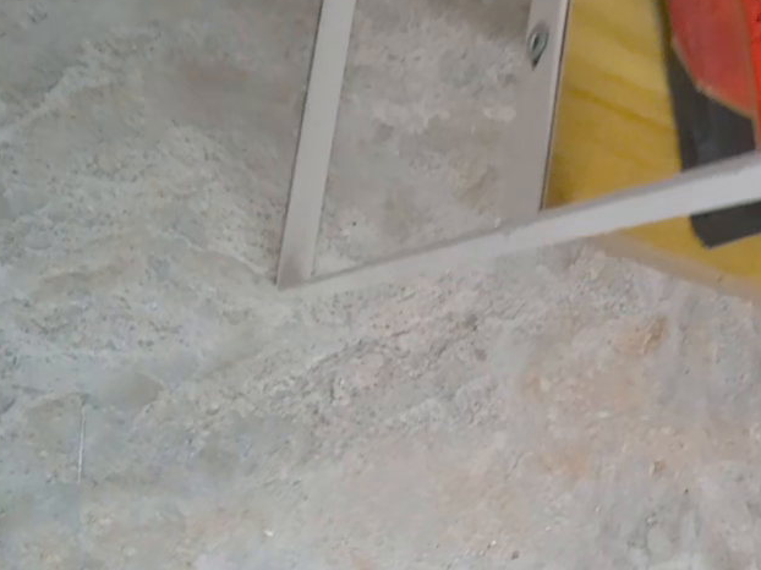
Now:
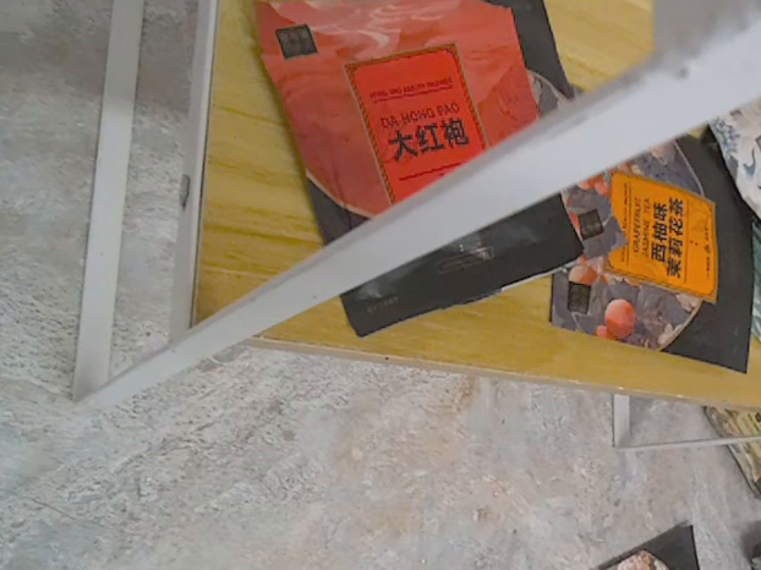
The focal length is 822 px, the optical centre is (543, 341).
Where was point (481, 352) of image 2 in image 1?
out of view
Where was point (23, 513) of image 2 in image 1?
[220, 399]
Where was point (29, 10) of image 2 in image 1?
out of view
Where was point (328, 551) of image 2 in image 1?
[509, 484]
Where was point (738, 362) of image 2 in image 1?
out of view
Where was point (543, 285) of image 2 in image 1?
out of view
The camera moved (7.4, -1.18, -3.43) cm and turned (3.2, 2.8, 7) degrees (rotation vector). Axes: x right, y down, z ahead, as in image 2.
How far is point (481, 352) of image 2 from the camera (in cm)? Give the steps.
Match in image 1: out of view, so can't triangulate
Depth ~ 24.6 cm
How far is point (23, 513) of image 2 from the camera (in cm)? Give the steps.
Match in image 1: (220, 399)
Lens distortion: small, but non-square pixels can throw off triangulation
Depth ~ 30.7 cm
